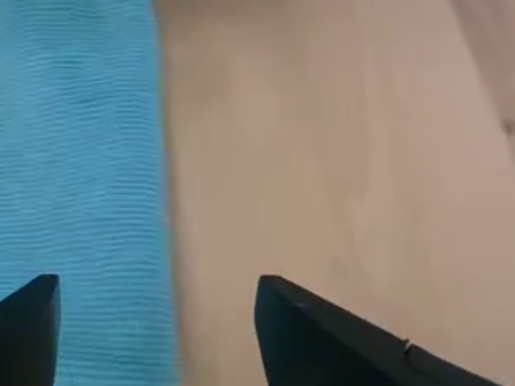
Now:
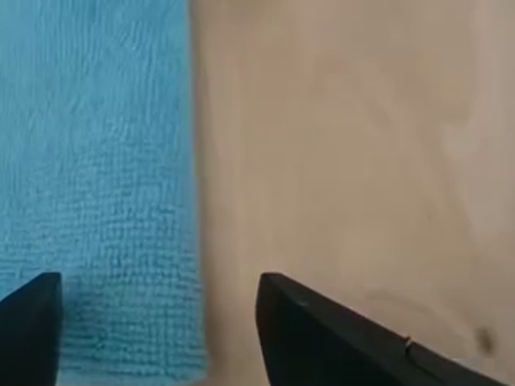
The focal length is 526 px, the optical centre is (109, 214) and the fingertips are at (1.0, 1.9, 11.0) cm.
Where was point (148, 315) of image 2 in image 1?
[135, 342]
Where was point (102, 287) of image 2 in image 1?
[98, 321]
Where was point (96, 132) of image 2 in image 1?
[92, 199]
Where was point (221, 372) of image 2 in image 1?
out of view
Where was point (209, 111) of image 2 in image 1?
[177, 185]
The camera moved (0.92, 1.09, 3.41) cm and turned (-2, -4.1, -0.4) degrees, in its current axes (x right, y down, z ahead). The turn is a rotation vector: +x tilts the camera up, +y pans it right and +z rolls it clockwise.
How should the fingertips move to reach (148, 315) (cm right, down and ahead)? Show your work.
In image 1: (135, 342)
Lens distortion: small
Without the rotation = (135, 342) rotated by (2, 4.1, 0.4) degrees = (172, 324)
Parallax in x = 172 - 148 = 24 px
Pixels from centre = 172 - 109 = 63 px
Depth = (focal length × move right - pixels from centre × move ahead) / parallax = (526 × 0.92 - 63 × 3.41) / 24 = (483.92 - 214.83) / 24 = 269.09 / 24 = 11.2 cm
Right of the camera = (x - centre x) × depth / focal length = (148 - 109) × 11.2 / 526 = 0.8 cm
Down from the camera = (y - centre y) × depth / focal length = (315 - 214) × 11.2 / 526 = 2.2 cm
Offset = (right, down, depth) - fingertips = (0.8, 2.2, 11.2) - (1.0, 1.9, 11.0) = (-0.2, 0.3, 0.2) cm
Would closing now pinch that exact spot? yes
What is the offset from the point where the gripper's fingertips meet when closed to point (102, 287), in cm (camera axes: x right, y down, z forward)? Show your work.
In image 1: (98, 321)
Lens distortion: small
Without the rotation = (98, 321) rotated by (2, 4.1, 0.4) degrees = (135, 302)
Parallax in x = 135 - 102 = 33 px
Pixels from centre = 135 - 109 = 26 px
Depth = (focal length × move right - pixels from centre × move ahead) / parallax = (526 × 0.92 - 26 × 3.41) / 33 = (483.92 - 88.66) / 33 = 395.26 / 33 = 12.0 cm
Right of the camera = (x - centre x) × depth / focal length = (102 - 109) × 12.0 / 526 = -0.2 cm
Down from the camera = (y - centre y) × depth / focal length = (287 - 214) × 12.0 / 526 = 1.7 cm
Offset = (right, down, depth) - fingertips = (-0.2, 1.7, 12.0) - (1.0, 1.9, 11.0) = (-1.2, -0.2, 1.0) cm
Would closing now pinch that exact spot? maybe
